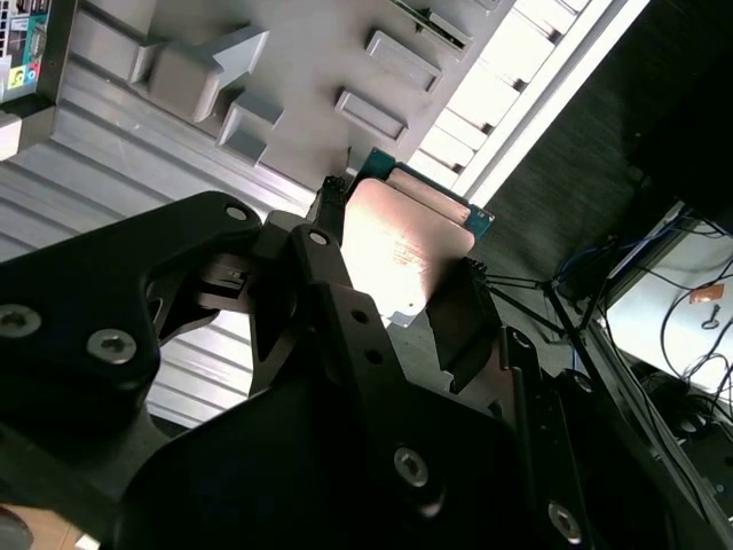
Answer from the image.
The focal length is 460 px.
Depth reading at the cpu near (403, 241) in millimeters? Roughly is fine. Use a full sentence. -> The distance from the camera to the cpu near (403, 241) is 144 mm.
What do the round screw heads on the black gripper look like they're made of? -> They look like they're made of silvery metal.
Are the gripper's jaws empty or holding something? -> Holding something
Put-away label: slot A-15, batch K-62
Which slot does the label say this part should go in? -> Slot A-15
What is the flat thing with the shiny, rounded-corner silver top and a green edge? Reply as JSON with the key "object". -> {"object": "computer processor (CPU)"}
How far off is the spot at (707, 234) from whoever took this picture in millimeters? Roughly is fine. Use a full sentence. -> The camera sees the spot at (707, 234) at a depth of 1189 mm.
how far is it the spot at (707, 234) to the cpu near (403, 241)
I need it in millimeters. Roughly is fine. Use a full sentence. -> The 3D distance between the spot at (707, 234) and the cpu near (403, 241) comes to 1379 mm.
